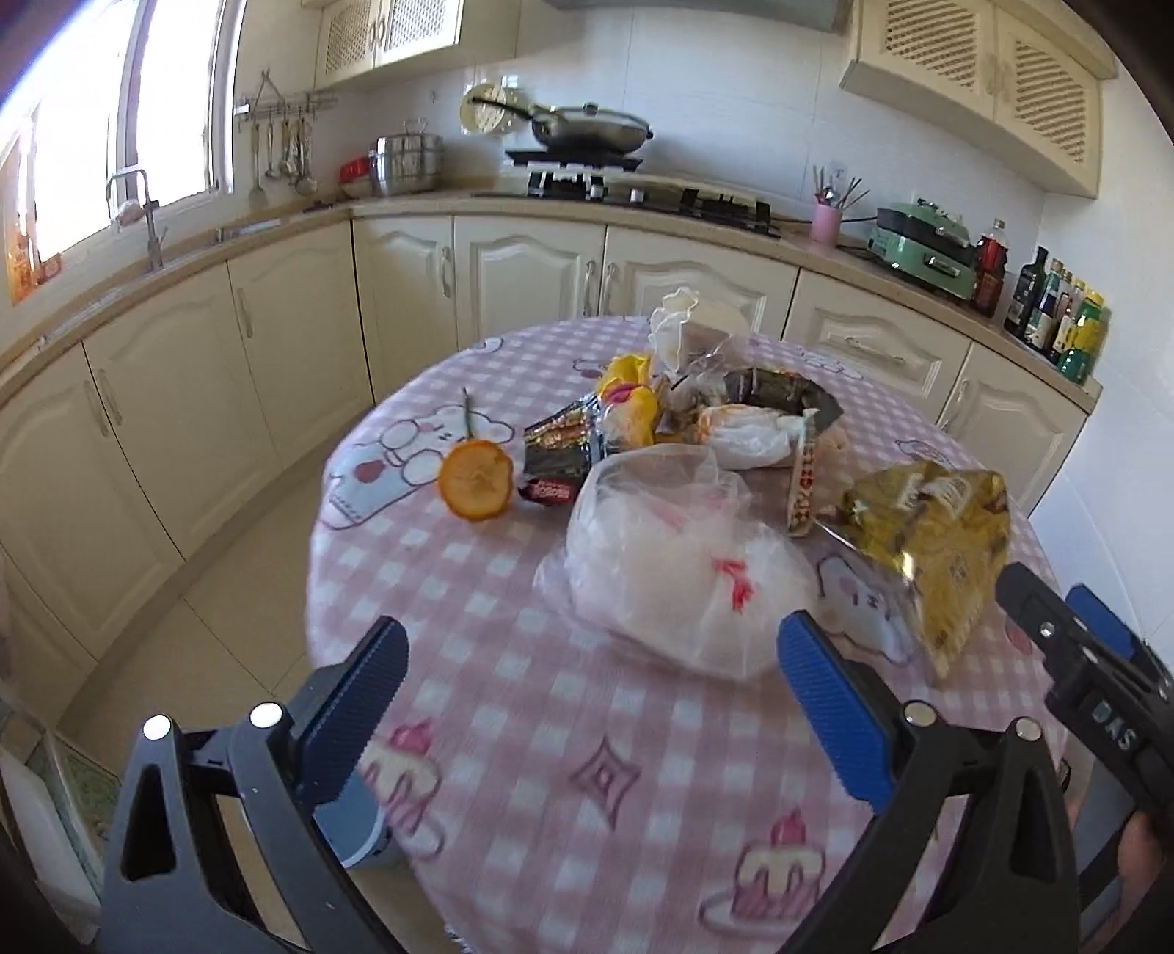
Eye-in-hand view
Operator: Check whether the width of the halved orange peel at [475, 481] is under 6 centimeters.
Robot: yes
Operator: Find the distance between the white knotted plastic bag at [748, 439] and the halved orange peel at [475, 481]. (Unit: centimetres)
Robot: 14.9 centimeters
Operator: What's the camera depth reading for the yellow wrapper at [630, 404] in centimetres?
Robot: 24.2 centimeters
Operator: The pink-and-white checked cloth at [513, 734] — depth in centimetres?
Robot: 15.0 centimeters
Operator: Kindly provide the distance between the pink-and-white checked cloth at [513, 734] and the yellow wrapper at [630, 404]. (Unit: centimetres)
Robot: 17.3 centimeters
